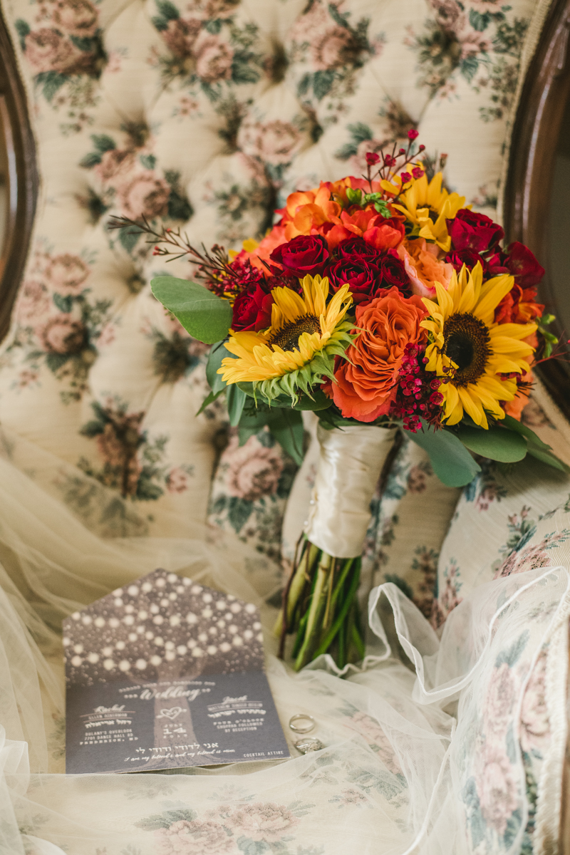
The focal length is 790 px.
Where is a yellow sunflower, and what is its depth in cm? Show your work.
Position in the image: (474, 346)
Opposite edges: (464, 266), (483, 427)
Apparent size = √((483 - 464)² + (427 - 266)²) = 162 px
Real size ≈ 11.5 cm
Distance from the camera = focal length · real size / apparent size = 790 · 11.5 / 162 = 56.1 cm
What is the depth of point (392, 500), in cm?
74.7
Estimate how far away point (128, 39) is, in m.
0.797
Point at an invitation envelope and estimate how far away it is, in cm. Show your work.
Position in the image: (167, 680)
Opposite edges: (65, 668), (270, 691)
Apparent size = √((270 - 65)² + (691 - 668)²) = 206 px
Real size ≈ 16.8 cm
Distance from the camera = focal length · real size / apparent size = 790 · 16.8 / 206 = 64.4 cm
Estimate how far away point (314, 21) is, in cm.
76.7
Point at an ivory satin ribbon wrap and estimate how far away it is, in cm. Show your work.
Position in the image: (345, 486)
Opposite edges: (330, 554), (360, 426)
Apparent size = √((360 - 330)² + (554 - 426)²) = 131 px
Real size ≈ 10.8 cm
Distance from the camera = focal length · real size / apparent size = 790 · 10.8 / 131 = 65.1 cm
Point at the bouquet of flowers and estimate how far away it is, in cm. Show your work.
Position in the image: (368, 352)
Opposite edges: (329, 651), (410, 130)
Apparent size = √((410 - 329)² + (651 - 130)²) = 527 px
Real size ≈ 38.1 cm
Distance from the camera = focal length · real size / apparent size = 790 · 38.1 / 527 = 57.1 cm
